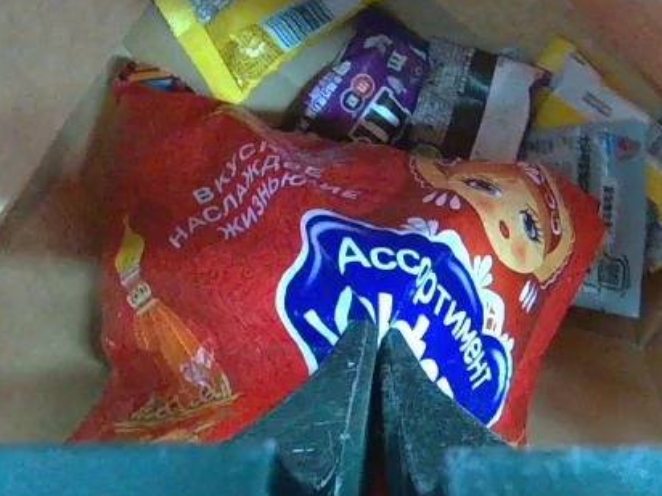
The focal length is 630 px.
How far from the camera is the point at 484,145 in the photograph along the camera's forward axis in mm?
286

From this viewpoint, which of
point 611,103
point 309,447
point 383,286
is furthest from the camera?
point 611,103

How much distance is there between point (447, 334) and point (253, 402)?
2.28 inches

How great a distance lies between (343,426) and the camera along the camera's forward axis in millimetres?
85

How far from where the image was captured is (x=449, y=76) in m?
0.293

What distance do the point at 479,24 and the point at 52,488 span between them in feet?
1.003

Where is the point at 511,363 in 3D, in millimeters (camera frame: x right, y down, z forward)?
(57, 36, 194)

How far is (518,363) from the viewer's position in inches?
7.79

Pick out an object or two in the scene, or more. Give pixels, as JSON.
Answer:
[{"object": "red cookie packet", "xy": [286, 254]}, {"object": "purple wrapper", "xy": [373, 85]}]

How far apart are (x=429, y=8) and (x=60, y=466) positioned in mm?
304

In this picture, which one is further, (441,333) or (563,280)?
(563,280)

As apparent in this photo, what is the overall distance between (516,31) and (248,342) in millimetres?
206

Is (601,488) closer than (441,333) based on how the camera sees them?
Yes

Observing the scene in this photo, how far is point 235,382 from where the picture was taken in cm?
18.3

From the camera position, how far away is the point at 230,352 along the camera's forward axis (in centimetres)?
18.5

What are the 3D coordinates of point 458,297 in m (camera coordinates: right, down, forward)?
(0.037, 0.015, 0.182)

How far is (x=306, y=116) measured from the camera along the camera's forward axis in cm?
28.8

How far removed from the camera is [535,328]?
0.679ft
